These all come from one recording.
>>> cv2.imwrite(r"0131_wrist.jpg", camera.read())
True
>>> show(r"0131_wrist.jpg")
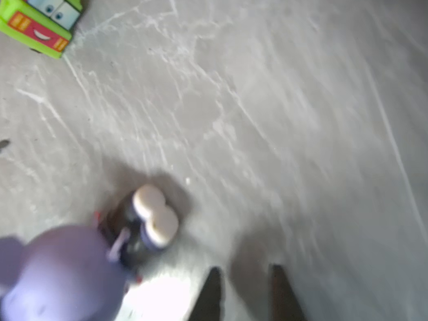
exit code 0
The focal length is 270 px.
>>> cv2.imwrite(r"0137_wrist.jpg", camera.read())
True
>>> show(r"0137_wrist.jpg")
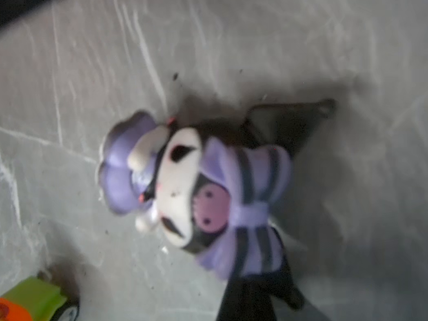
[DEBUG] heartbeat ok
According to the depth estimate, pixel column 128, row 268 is 12.9 centimetres from the camera.
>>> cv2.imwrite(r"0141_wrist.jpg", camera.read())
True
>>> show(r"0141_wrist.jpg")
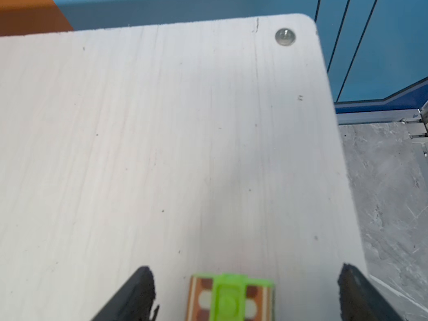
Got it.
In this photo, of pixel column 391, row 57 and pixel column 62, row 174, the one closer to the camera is pixel column 62, row 174.
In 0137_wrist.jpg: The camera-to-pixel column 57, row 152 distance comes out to 13.5 centimetres.
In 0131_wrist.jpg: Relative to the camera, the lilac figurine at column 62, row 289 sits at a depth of 8.8 centimetres.
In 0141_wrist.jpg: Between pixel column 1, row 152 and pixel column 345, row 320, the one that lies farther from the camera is pixel column 1, row 152.
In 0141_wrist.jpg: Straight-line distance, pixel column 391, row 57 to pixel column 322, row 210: 39.6 centimetres.
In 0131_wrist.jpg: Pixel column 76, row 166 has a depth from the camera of 12.4 centimetres.
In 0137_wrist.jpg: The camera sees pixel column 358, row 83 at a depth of 7.4 centimetres.
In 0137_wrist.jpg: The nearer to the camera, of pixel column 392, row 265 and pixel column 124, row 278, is pixel column 392, row 265.
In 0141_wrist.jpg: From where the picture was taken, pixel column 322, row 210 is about 11.8 centimetres away.
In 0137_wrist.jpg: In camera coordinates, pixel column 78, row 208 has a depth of 13.5 centimetres.
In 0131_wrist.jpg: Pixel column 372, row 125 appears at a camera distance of 9.6 centimetres.
